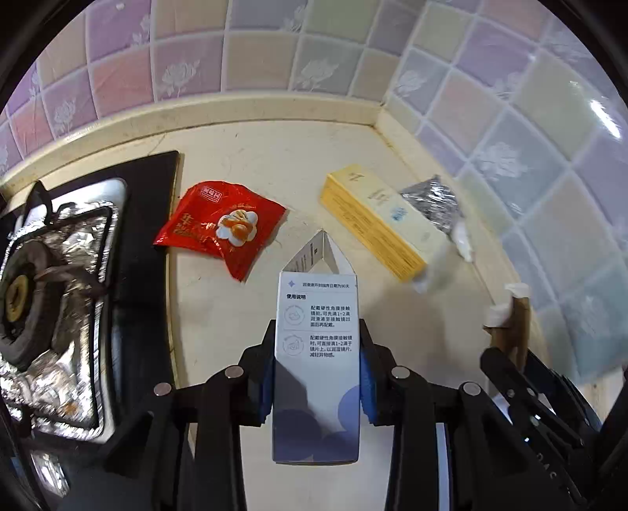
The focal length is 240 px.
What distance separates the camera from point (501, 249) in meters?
0.220

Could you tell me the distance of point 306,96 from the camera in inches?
11.94

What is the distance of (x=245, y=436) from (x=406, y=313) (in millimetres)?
166

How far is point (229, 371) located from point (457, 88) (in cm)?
37.0

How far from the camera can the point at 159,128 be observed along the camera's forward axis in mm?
257

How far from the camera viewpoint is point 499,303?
22.4cm

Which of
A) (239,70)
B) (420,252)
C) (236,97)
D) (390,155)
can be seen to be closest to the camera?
(420,252)

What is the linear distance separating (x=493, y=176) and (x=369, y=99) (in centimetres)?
24.7

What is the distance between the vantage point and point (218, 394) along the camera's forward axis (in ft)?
0.210

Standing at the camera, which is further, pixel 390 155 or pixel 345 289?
pixel 390 155

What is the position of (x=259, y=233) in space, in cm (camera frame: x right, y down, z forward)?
(-4.5, -2.7, 20.1)

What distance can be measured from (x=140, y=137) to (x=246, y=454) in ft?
1.326

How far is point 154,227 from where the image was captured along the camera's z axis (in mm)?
186

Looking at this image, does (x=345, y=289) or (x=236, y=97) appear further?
(x=236, y=97)

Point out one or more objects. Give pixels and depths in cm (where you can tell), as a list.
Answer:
- gas stove (59,283)
- red snack wrapper (224,226): 18.8 cm
- cream counter (243,157): 26.3 cm
- long yellow box (373,220): 19.6 cm

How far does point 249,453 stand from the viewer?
12.3cm

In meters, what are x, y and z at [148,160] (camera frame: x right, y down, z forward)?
(-0.202, -0.128, 0.226)

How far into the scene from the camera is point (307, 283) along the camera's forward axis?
105 mm
